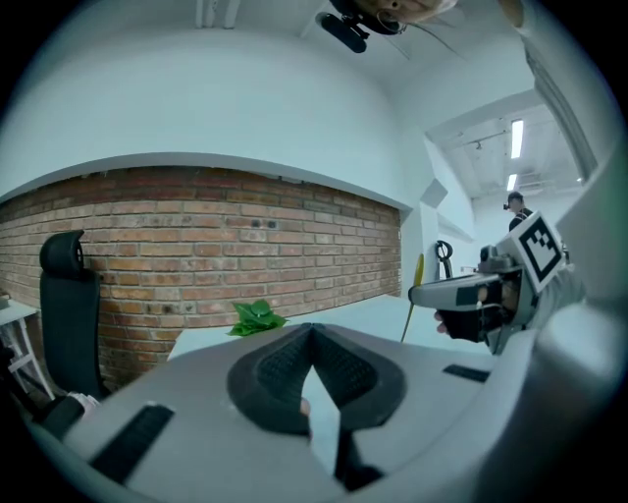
the surface at [409, 256] depth: 1082mm
the surface at [257, 239] camera range: 617mm
the surface at [374, 153] z-depth: 824mm
the surface at [329, 250] observed depth: 793mm
the surface at [404, 180] camera distance: 1003mm
the surface at [368, 204] depth: 966mm
the surface at [346, 309] distance from viewpoint: 761mm
